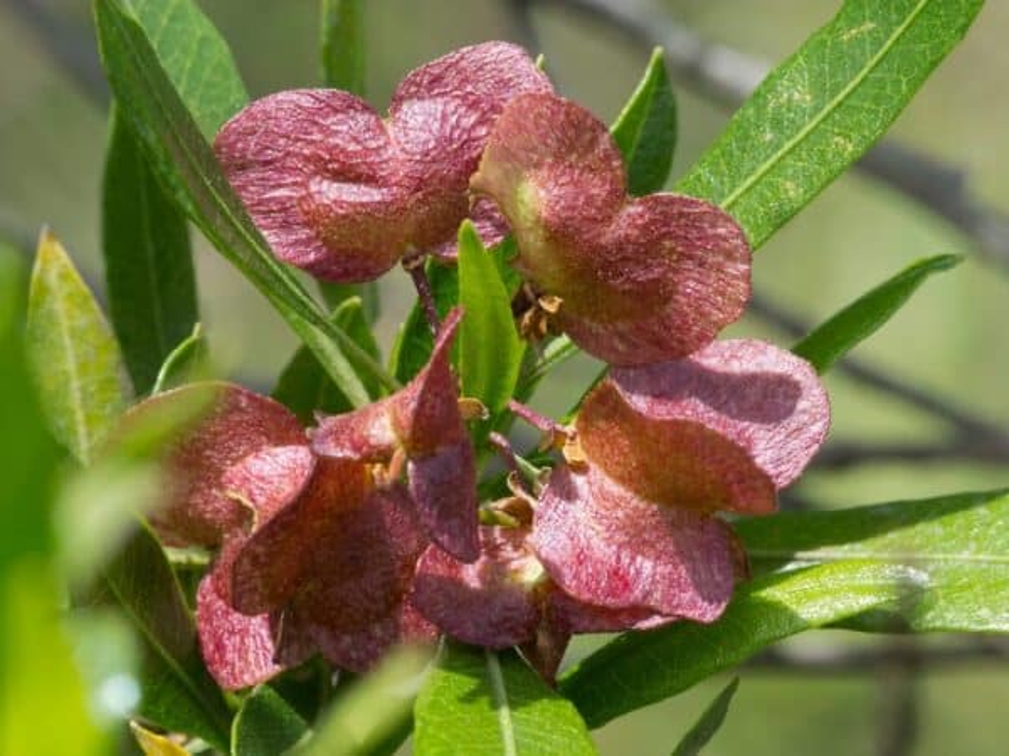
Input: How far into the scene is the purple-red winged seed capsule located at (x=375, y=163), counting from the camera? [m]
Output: 0.149 m
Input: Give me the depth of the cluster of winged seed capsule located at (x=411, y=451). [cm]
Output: 13.3 cm
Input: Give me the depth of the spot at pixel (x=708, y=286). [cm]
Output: 14.2 cm
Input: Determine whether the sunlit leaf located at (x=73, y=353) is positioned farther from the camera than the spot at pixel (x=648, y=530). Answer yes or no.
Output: yes
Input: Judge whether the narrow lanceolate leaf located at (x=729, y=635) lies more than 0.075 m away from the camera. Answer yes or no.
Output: yes
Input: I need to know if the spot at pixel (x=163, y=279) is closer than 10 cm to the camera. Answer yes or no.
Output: no
